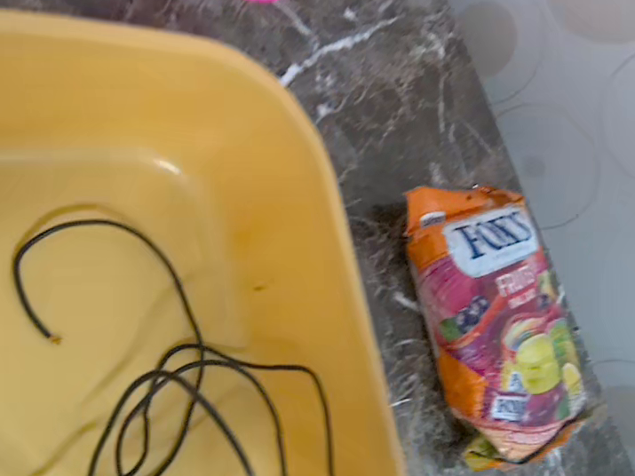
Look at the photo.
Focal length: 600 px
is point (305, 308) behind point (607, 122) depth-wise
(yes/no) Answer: no
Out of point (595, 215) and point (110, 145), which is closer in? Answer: point (110, 145)
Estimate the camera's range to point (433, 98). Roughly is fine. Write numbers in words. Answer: thirty-nine centimetres
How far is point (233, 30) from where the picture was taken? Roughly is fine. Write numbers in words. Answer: twenty-nine centimetres
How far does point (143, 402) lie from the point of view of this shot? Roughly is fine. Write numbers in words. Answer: twenty-two centimetres
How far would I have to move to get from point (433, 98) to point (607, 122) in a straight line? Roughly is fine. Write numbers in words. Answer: seventeen centimetres
